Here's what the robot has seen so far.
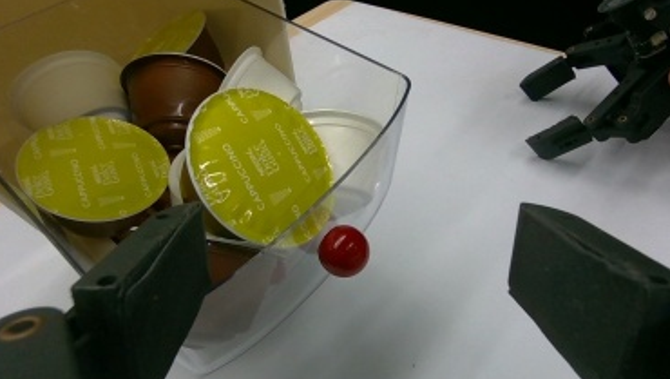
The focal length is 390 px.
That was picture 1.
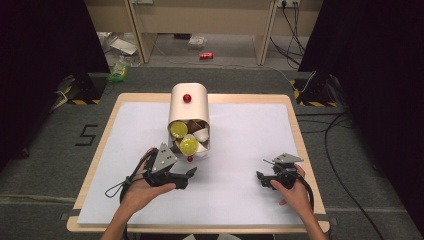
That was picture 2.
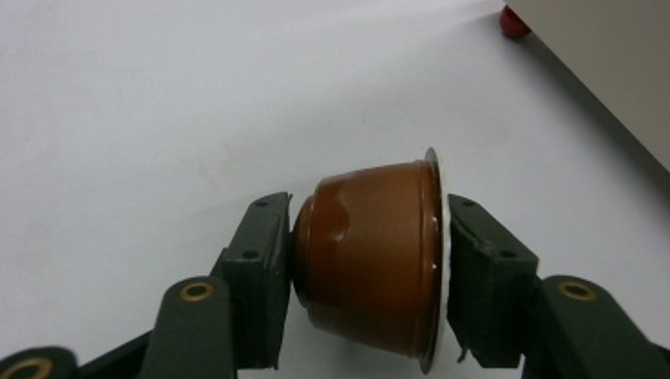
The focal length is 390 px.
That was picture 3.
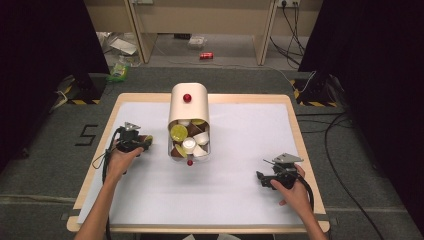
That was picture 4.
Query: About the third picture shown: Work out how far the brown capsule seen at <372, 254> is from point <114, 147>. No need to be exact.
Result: Around 13 cm.
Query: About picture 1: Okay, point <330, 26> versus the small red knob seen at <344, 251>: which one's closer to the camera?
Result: Should be the small red knob seen at <344, 251>.
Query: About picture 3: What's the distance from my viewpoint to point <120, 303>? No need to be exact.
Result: It's roughly 13 cm from the lens.
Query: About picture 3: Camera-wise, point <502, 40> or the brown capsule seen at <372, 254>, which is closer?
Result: The brown capsule seen at <372, 254>.
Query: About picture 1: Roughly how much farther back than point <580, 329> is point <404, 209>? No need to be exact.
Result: Something like 22 cm.
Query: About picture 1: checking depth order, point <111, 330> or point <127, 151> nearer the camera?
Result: That's point <111, 330>.
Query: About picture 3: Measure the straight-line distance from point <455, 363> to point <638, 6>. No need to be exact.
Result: I'd say 13 cm.
